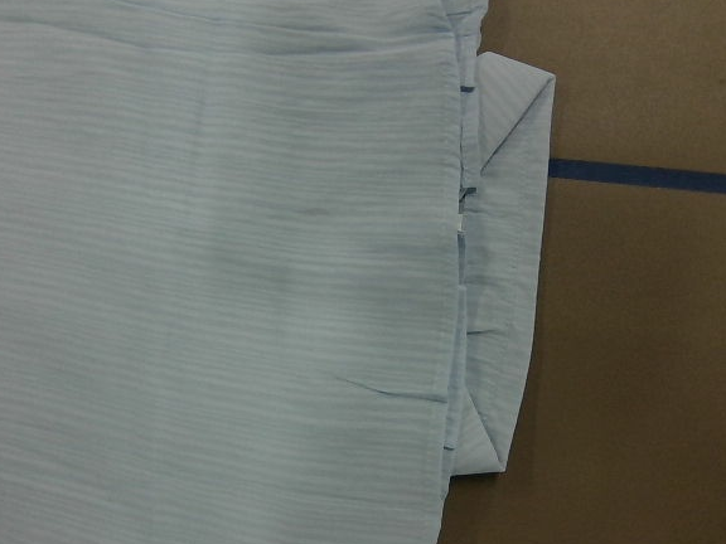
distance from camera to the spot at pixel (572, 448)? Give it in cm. The camera is 28.3 cm from the spot at pixel (572, 448).
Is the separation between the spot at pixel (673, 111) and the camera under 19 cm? no
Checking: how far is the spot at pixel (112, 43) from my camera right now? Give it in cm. Roughly 34.5 cm from the viewpoint.
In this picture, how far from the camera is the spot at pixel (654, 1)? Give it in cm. 29.7 cm.
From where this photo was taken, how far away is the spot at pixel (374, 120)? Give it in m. It's roughly 0.314 m from the lens.
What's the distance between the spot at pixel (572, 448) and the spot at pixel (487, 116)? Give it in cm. approx 17.2 cm
